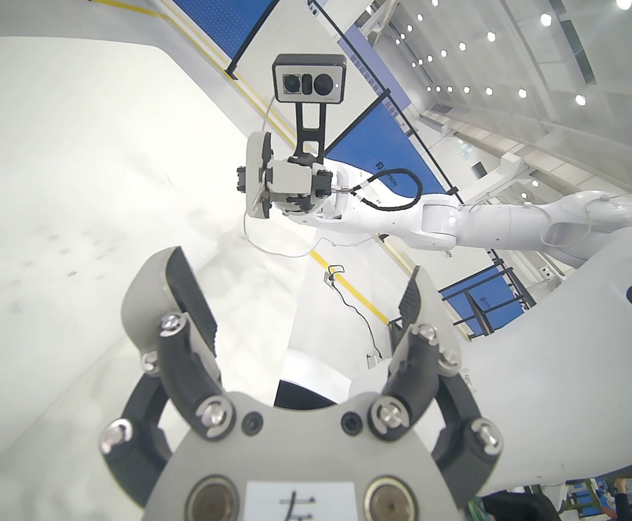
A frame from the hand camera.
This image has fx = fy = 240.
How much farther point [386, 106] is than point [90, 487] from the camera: 243.9 centimeters.
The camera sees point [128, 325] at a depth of 8.0 centimeters.
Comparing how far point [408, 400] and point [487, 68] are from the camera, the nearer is point [408, 400].
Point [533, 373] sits 28.7 centimeters from the camera.
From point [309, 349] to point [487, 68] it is 675.1 centimeters.
